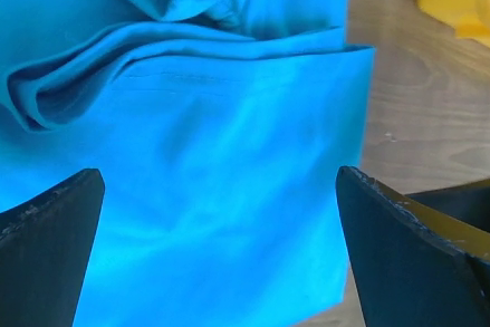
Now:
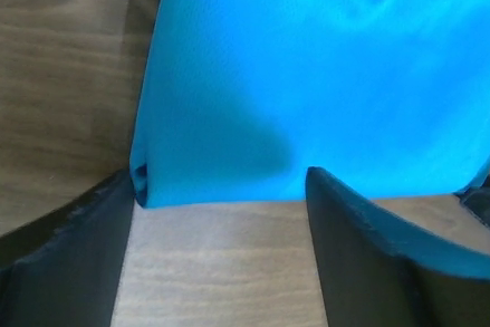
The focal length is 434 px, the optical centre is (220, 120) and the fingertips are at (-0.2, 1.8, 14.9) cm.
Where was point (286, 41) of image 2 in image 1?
[88, 289]
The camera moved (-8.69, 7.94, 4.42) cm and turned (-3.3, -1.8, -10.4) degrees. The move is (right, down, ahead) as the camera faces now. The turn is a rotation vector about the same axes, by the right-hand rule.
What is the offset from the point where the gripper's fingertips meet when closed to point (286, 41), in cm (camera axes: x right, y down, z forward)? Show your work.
In image 1: (88, 289)
Lens distortion: small
With the camera's turn undone = (88, 289) rotated by (3.3, 1.8, 10.4) degrees = (80, 235)
Shift in x = 80 - 286 = -206 px
Pixels from centre = 80 - 220 = -140 px
Depth = (focal length * move right - pixels from centre * move ahead) / shift = (434 * (-8.69) - (-140) * 4.42) / (-206) = (-3771.46 - (-618.8)) / (-206) = -3152.66 / (-206) = 15.3 cm
Right of the camera = (x - centre x) * depth / focal length = (286 - 220) * 15.3 / 434 = 2.3 cm
Down from the camera = (y - centre y) * depth / focal length = (41 - 120) * 15.3 / 434 = -2.8 cm
Offset = (right, down, depth) - fingertips = (2.3, -2.8, 15.3) - (-0.2, 1.8, 14.9) = (2.5, -4.6, 0.4) cm
Between the fingers? no
